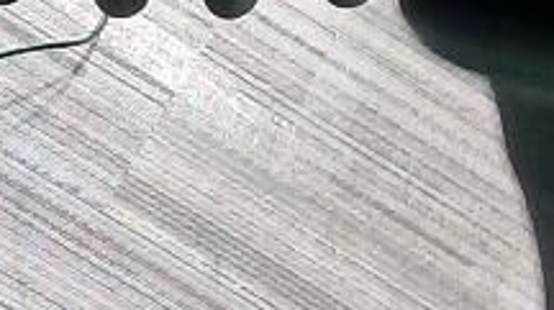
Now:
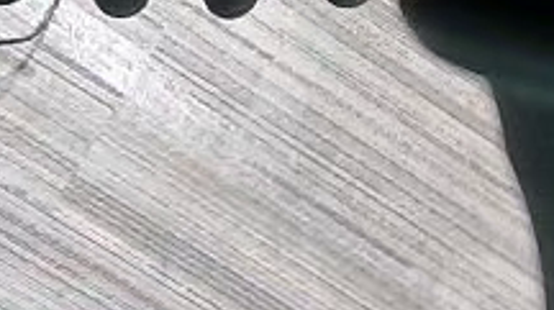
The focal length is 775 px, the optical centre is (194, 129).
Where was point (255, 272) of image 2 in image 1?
[309, 270]
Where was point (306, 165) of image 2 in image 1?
[361, 163]
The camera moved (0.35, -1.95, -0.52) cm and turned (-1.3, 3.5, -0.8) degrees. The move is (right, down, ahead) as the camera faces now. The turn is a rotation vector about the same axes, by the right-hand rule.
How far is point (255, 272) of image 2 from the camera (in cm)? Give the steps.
Match in image 1: (309, 270)
Lens distortion: small
With the camera's turn undone = (309, 270) rotated by (1.3, -3.5, 0.8) degrees = (259, 252)
Shift in y = 252 - 272 = -20 px
Pixels from centre = 252 - 129 = 123 px
Depth = (focal length × move down - pixels from centre × move ahead) / shift = (775 × (-1.95) - 123 × (-0.52)) / (-20) = (-1511.25 - (-63.96)) / (-20) = -1447.29 / (-20) = 72.4 cm
